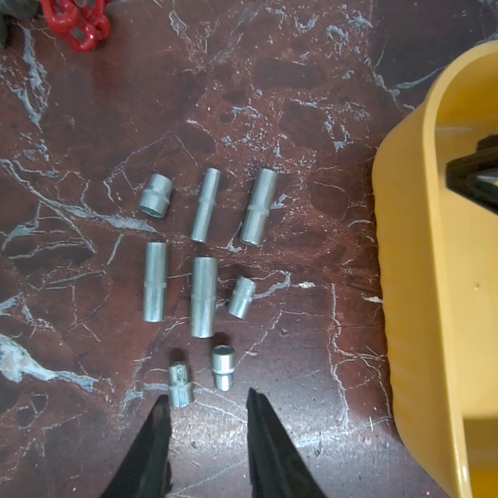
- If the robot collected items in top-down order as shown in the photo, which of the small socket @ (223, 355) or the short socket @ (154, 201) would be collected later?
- The small socket
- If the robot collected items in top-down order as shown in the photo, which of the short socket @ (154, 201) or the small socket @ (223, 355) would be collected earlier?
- The short socket
